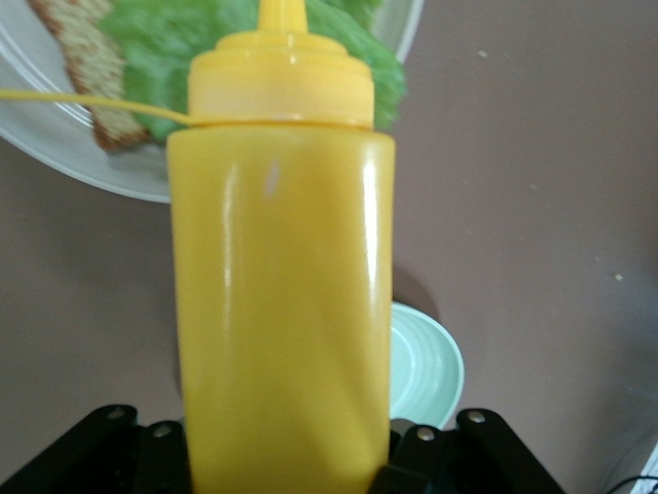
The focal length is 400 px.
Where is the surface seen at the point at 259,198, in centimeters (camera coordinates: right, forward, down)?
(-1.2, 6.9, -0.9)

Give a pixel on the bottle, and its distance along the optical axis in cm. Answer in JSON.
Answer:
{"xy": [280, 310], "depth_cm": 7.2}

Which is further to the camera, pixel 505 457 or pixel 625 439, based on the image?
pixel 625 439

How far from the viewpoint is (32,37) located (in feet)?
0.514

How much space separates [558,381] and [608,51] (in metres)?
0.295

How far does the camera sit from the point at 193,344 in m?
0.076

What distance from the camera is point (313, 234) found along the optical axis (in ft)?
0.233

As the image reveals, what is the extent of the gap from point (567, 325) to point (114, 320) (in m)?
0.355

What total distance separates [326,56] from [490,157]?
7.95 inches

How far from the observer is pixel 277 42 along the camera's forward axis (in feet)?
0.239

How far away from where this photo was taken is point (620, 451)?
491 millimetres

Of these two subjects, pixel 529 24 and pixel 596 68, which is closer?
pixel 529 24

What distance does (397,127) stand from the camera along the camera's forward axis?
0.224m

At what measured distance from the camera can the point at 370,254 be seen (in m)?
0.077

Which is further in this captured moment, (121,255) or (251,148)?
(121,255)

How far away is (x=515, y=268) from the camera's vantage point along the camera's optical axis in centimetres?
29.8

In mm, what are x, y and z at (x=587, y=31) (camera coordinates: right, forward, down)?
(145, 223, -123)

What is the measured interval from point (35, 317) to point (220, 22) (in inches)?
7.84
